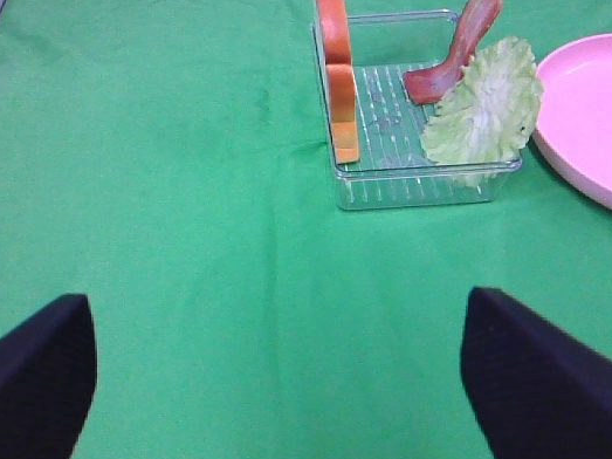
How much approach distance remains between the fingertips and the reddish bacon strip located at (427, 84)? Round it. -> 42 centimetres.
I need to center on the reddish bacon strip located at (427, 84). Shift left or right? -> Right.
